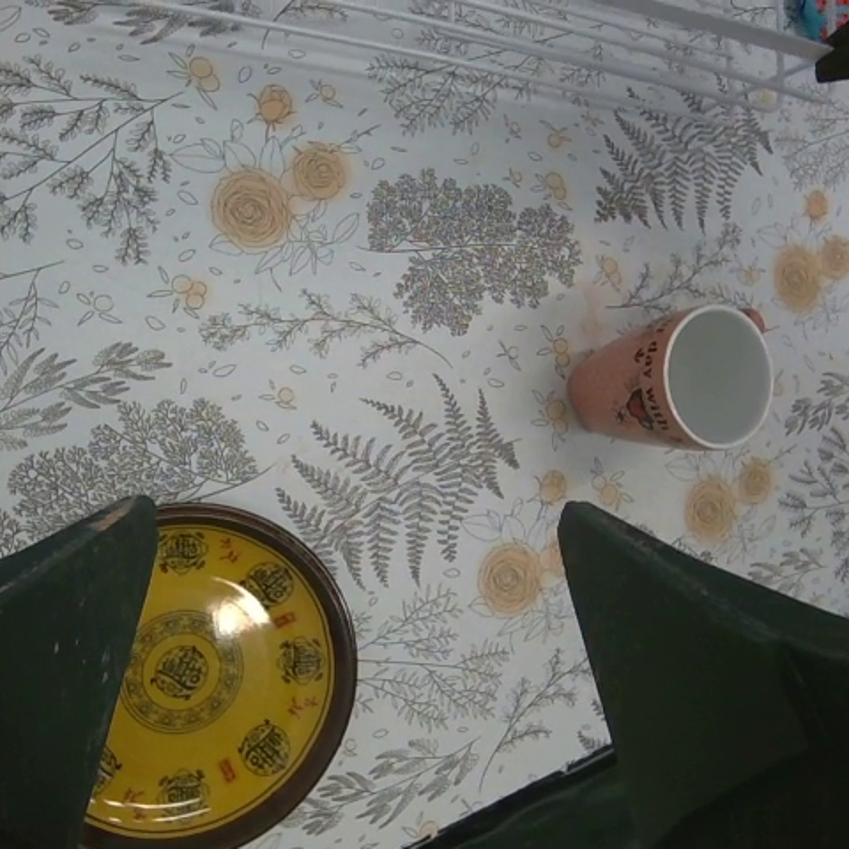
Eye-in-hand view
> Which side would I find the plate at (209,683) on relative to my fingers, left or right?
left
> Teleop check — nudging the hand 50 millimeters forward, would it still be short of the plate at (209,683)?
No.
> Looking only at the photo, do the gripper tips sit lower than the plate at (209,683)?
No.
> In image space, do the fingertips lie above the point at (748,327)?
No.
